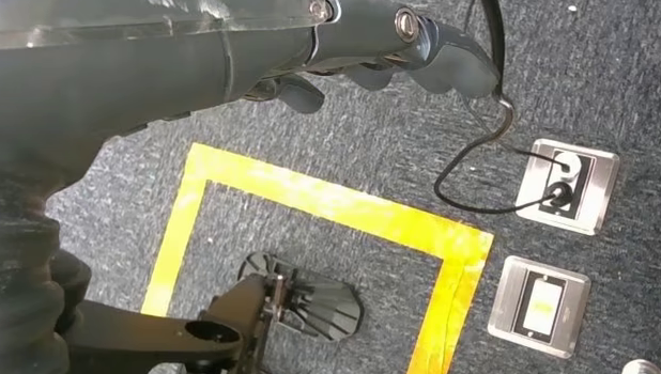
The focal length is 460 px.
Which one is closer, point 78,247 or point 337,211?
point 337,211

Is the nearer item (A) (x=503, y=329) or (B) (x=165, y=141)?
(A) (x=503, y=329)

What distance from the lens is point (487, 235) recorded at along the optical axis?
0.655m

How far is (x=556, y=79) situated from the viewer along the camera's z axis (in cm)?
64.0

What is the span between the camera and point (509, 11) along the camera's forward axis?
2.240ft

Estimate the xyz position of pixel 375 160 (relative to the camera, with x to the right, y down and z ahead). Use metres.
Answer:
(0.076, -0.042, 0.750)

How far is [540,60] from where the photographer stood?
2.143 feet

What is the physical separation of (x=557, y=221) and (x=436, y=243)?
175 mm

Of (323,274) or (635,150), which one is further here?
(323,274)

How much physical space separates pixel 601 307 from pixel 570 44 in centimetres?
37.2

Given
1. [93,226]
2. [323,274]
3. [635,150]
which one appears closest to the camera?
[635,150]

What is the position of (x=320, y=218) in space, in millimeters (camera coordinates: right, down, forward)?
(-15, 54, 781)

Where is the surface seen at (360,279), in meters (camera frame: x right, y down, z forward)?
(0.050, 0.149, 0.733)

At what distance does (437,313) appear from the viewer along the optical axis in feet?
2.199

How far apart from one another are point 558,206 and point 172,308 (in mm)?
712

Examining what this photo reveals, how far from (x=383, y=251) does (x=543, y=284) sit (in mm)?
242

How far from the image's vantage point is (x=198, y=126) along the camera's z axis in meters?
0.930

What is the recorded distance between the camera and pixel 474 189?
0.671 metres

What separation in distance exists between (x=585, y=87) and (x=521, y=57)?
0.335ft

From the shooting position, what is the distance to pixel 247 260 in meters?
0.818

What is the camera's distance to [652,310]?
0.548 metres

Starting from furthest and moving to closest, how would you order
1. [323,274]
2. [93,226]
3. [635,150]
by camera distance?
[93,226], [323,274], [635,150]

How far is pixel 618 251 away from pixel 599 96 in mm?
216
